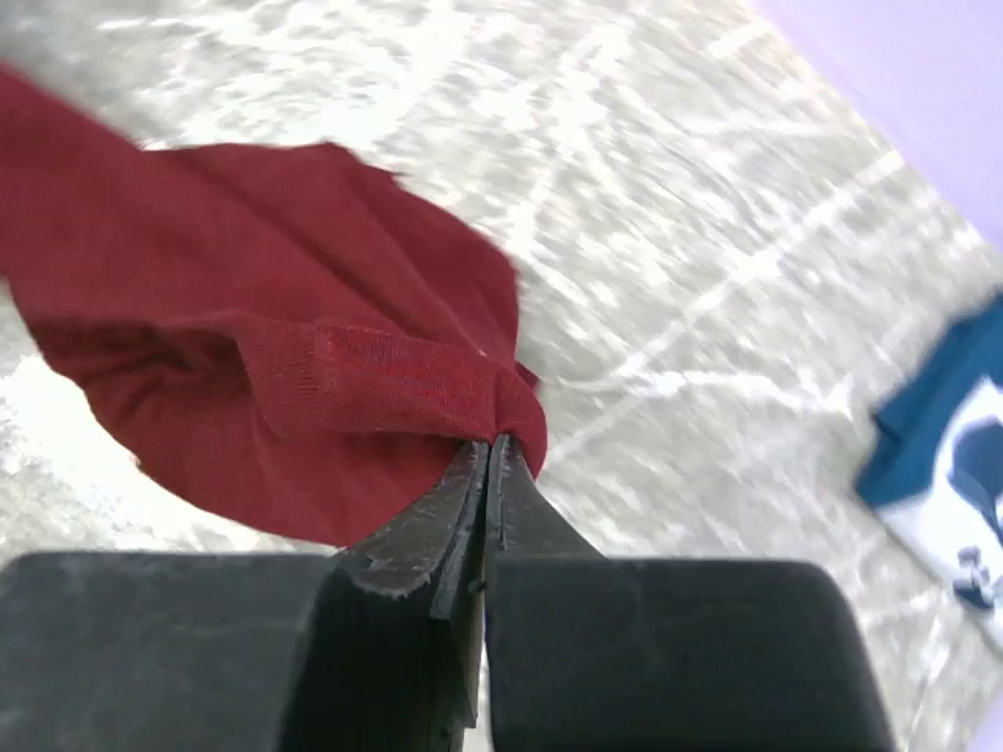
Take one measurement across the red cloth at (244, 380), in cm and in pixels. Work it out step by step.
Real span ≈ 22.5 cm
Edges: (215, 511), (298, 147)
Apparent span = √((298 - 215)² + (511 - 147)²) = 373 px
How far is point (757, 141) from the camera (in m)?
0.461
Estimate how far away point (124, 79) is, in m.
0.369
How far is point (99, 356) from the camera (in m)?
0.347
